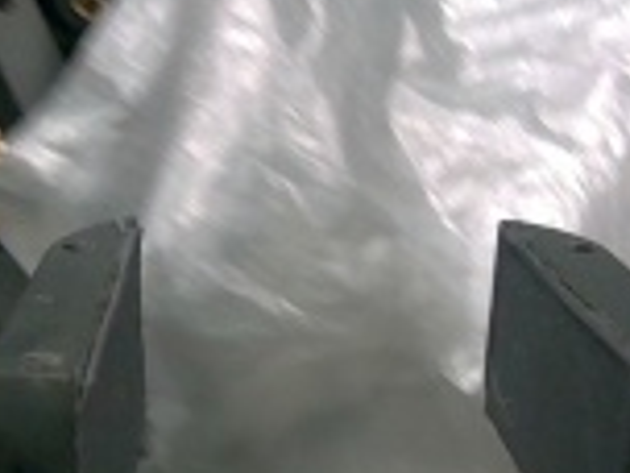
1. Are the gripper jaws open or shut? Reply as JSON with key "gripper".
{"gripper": "open"}
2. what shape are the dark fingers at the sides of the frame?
They're blocky and angular, with flat inner faces.
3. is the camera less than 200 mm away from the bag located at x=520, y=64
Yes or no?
Yes.
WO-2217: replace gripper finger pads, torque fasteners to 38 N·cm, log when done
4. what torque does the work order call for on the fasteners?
The work order calls for 38 N·cm.
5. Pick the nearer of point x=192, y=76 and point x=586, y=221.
Point x=586, y=221.
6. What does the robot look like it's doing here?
It seems to be handling or reaching for some crinkly, shiny plastic-like material.
